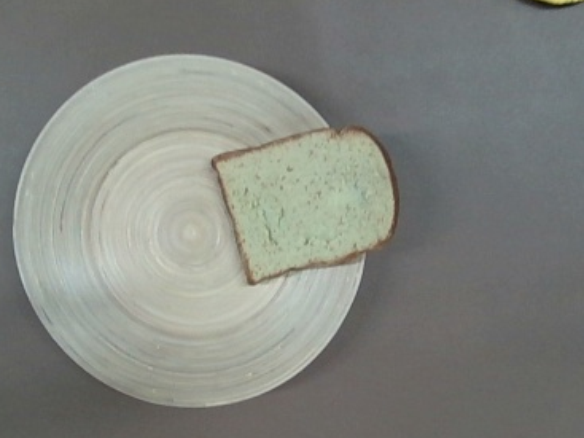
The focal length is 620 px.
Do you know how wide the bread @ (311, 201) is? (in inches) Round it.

Around 6 in.

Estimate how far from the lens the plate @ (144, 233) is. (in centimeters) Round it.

Around 55 cm.

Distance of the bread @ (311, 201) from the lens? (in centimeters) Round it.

Around 50 cm.

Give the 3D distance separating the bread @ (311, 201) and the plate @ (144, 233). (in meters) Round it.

Around 0.16 m.

